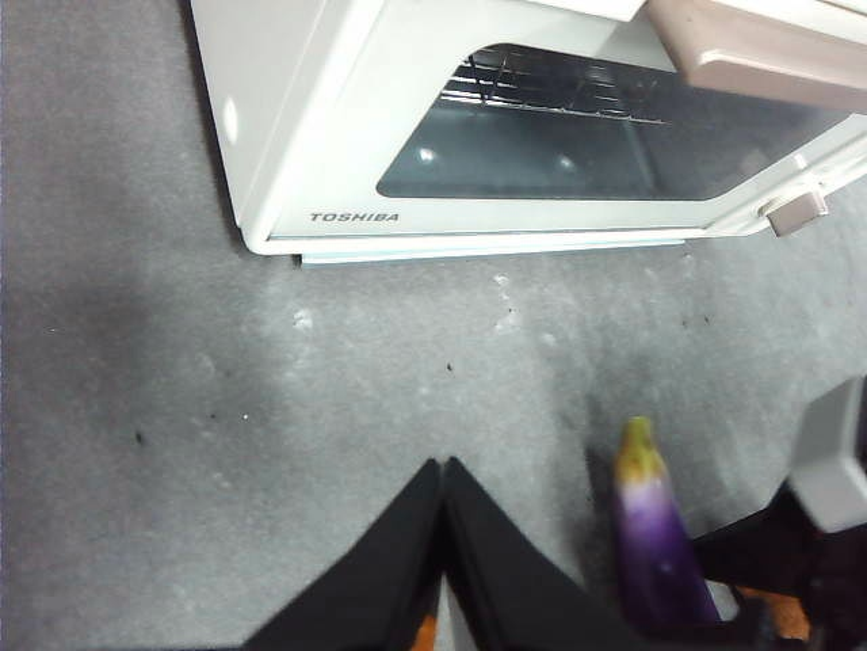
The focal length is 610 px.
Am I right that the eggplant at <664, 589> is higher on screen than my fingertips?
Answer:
no
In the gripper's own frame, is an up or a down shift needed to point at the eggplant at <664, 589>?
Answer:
down
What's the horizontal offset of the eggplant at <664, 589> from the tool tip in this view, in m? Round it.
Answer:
0.11m right
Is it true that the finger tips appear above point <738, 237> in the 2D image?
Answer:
no
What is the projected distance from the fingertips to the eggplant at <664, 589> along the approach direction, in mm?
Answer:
130mm
